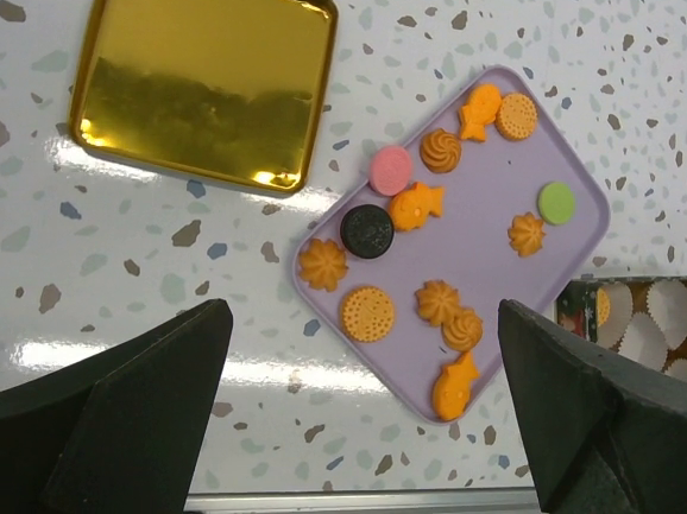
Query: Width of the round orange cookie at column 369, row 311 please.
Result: About 0.047 meters across.
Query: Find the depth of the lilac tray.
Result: It's roughly 0.441 meters from the lens.
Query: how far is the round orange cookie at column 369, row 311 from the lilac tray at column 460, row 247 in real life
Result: Best guess: 0.111 meters.
